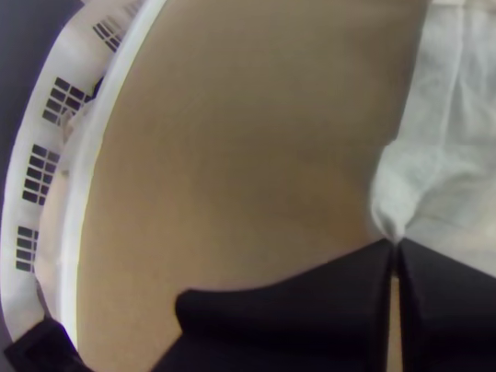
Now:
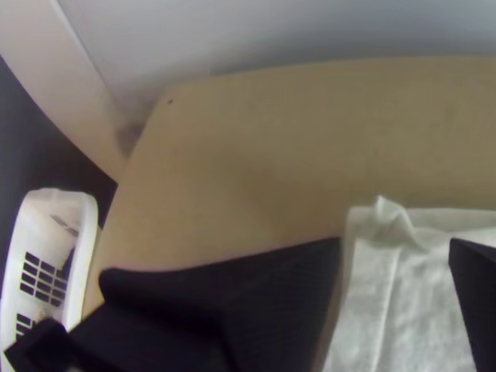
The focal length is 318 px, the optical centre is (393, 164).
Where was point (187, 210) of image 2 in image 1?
out of view
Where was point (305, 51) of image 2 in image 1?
out of view
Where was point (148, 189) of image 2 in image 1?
out of view
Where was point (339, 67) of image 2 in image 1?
out of view
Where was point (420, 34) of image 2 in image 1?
out of view
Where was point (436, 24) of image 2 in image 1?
out of view
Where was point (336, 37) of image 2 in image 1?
out of view
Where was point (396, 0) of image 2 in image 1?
out of view
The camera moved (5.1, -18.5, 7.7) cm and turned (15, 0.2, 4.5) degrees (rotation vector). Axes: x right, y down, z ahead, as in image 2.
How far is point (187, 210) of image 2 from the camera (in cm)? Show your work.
Match in image 1: out of view, so can't triangulate
Depth ≈ 19.8 cm
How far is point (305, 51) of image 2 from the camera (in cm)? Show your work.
Match in image 1: out of view, so can't triangulate
Depth ≈ 38.6 cm
